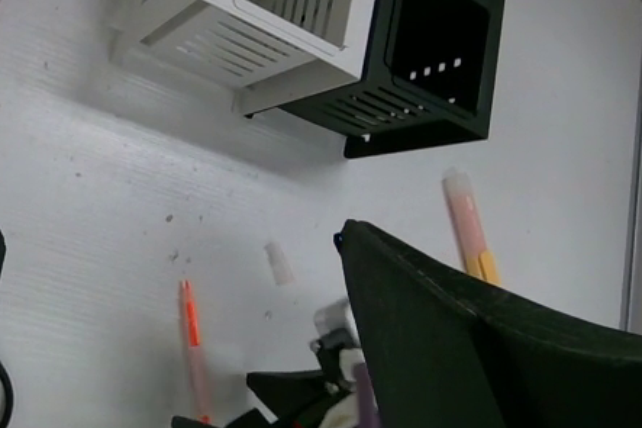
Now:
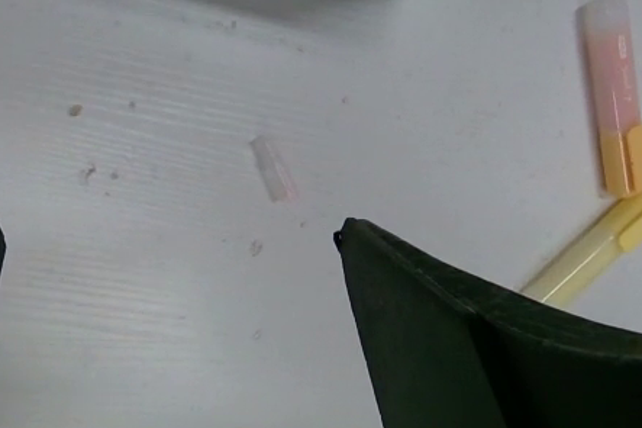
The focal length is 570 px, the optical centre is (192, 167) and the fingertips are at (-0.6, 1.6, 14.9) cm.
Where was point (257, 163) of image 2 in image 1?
[269, 260]
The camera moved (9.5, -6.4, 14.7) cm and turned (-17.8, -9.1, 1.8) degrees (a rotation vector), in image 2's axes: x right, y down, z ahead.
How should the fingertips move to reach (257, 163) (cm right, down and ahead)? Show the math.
Match in image 1: (269, 260)
Lens distortion: small
Without the rotation = (269, 260) rotated by (17.8, 9.1, -1.8) degrees = (365, 77)
Parallax in x = 365 - 257 = 108 px
Pixels from centre = 365 - 192 = 173 px
Depth = (focal length * move right - pixels from centre * move ahead) / parallax = (570 * 9.5 - 173 * 14.7) / 108 = (5415 - 2543.1) / 108 = 2871.9 / 108 = 26.6 cm
Right of the camera = (x - centre x) * depth / focal length = (257 - 192) * 26.6 / 570 = 3.0 cm
Down from the camera = (y - centre y) * depth / focal length = (163 - 167) * 26.6 / 570 = -0.2 cm
Offset = (right, down, depth) - fingertips = (3.0, -0.2, 26.6) - (-0.6, 1.6, 14.9) = (3.6, -1.8, 11.7) cm
Would the fingertips close on that exact spot? no
